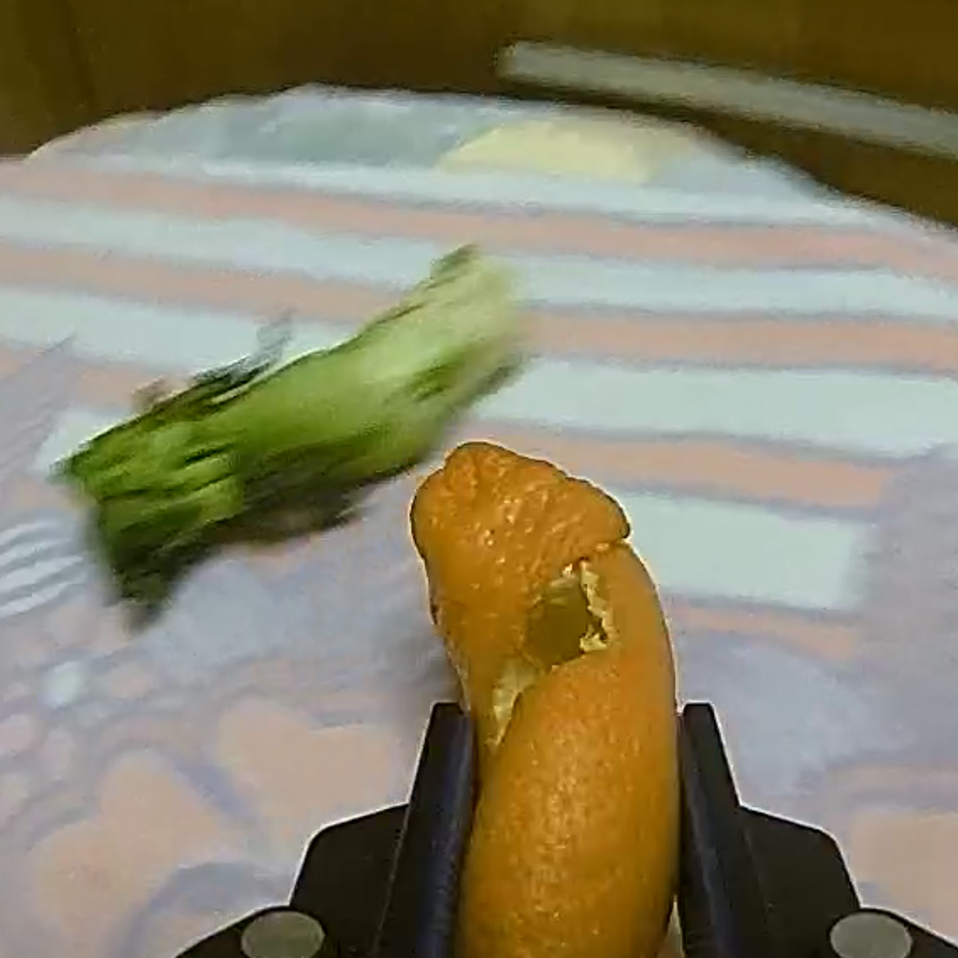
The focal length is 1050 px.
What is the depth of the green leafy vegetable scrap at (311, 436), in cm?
19.9
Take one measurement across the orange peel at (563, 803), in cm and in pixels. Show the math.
Actual size ≈ 2.0 cm
Edge pixels: (473, 811), (679, 793)
Size in the image = √((679 − 473)² + (811 − 793)²) = 207 px
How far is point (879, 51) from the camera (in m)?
0.258
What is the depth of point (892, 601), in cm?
17.2
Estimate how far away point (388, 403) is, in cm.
18.9
